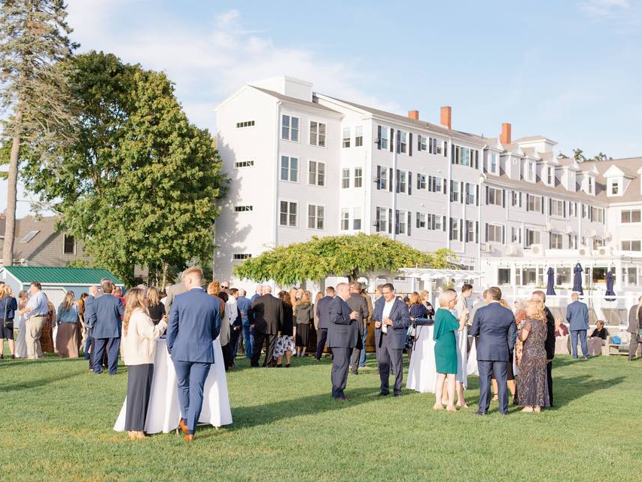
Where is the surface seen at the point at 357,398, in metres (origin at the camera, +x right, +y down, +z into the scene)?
(0.61, 2.67, 14.37)

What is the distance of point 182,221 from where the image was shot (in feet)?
150

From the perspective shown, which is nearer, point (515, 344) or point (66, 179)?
point (515, 344)

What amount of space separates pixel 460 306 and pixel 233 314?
5880 millimetres

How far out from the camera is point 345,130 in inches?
2088

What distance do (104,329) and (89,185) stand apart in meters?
32.8

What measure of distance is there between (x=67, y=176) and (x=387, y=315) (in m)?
36.1

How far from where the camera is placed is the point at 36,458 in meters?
8.71

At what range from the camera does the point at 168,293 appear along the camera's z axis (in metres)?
17.6

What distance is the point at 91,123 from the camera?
47925mm

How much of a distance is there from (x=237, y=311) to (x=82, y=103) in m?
29.1

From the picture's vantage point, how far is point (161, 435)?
1015 centimetres

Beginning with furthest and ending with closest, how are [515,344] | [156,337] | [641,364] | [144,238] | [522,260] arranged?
[522,260] > [144,238] > [641,364] > [515,344] > [156,337]

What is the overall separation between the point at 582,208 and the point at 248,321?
54.2 m

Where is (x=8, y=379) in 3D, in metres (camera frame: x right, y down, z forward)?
(-6.02, 2.66, 16.19)

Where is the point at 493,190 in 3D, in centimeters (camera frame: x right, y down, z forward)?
(1259, -371, 6196)

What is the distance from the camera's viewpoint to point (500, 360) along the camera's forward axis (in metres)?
12.8

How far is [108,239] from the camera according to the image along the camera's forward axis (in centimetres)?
4514

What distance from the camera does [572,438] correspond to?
10905 millimetres

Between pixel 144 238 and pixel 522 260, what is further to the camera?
pixel 522 260

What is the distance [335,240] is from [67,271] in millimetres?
14604

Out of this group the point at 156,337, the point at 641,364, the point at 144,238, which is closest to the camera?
the point at 156,337
